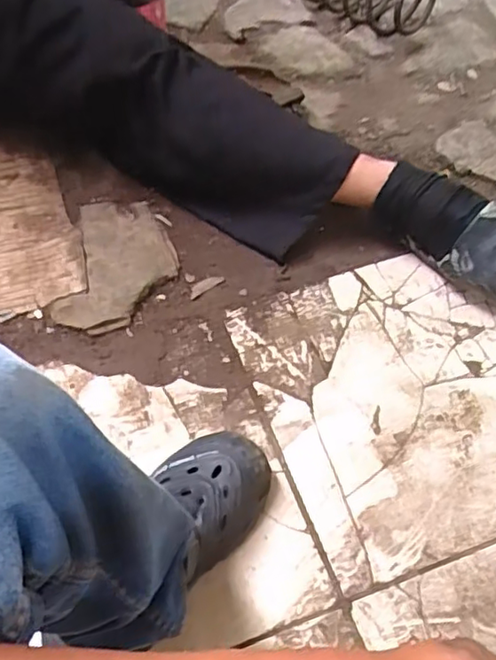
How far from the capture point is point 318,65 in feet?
3.64

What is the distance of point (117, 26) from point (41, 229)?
282 mm

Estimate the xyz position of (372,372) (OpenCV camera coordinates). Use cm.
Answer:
(15.6, 5.4, 78.2)

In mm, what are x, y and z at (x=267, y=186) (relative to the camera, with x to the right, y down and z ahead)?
(27, -193, 853)

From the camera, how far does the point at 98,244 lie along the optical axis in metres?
0.87

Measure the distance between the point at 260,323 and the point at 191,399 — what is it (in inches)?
5.65

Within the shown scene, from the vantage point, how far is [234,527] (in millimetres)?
625

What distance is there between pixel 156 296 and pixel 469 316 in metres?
0.42

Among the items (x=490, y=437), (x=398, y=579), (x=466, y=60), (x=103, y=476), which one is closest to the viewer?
(x=103, y=476)

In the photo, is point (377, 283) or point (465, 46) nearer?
point (377, 283)

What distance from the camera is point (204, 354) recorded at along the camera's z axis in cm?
80.6

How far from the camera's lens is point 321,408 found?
753 mm

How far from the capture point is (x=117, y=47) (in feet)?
2.48

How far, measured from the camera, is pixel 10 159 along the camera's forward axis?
3.110ft

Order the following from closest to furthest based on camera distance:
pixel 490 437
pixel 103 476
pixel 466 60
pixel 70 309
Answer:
pixel 103 476, pixel 490 437, pixel 70 309, pixel 466 60

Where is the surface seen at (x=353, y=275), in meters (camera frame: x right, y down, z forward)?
(0.148, -0.076, 0.875)

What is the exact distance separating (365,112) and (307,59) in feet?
0.52

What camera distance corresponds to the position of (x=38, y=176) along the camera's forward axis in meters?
0.94

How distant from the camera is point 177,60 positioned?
0.83m

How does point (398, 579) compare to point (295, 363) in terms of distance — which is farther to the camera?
point (295, 363)

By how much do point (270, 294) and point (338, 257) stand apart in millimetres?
117

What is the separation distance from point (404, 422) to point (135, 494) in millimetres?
434

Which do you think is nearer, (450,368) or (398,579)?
(398,579)
